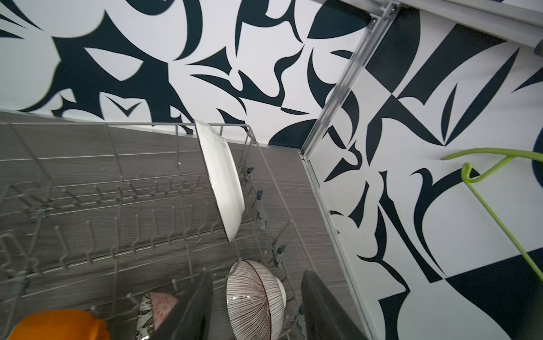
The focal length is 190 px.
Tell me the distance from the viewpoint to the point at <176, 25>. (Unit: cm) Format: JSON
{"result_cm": 42.8}
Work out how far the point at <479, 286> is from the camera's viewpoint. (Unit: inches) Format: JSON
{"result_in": 11.2}
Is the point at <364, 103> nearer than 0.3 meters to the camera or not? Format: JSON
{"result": false}
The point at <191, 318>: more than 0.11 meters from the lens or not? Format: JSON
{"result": false}
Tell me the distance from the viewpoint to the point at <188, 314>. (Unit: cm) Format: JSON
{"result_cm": 6.3}
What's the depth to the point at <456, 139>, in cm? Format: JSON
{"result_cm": 32.0}
